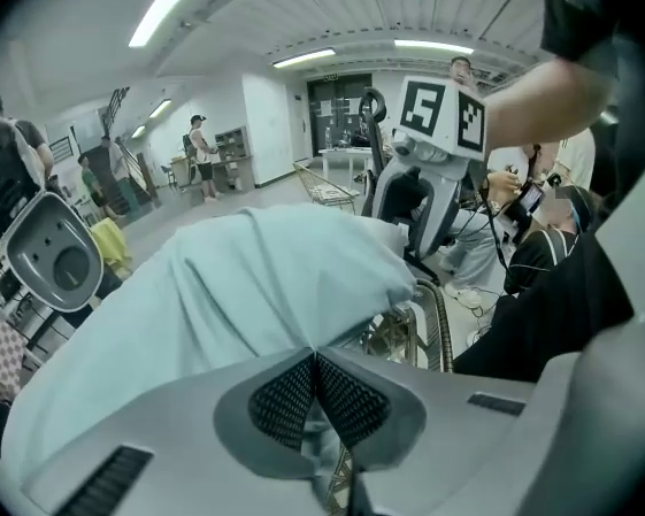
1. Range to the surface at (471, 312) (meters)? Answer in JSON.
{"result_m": 0.93}
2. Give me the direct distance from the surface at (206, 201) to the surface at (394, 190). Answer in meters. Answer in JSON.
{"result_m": 3.93}
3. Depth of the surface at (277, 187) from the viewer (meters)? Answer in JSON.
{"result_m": 3.33}
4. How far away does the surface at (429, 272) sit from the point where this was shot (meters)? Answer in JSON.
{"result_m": 1.17}
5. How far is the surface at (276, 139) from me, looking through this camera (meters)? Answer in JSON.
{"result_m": 3.43}
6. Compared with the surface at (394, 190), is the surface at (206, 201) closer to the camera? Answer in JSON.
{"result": false}
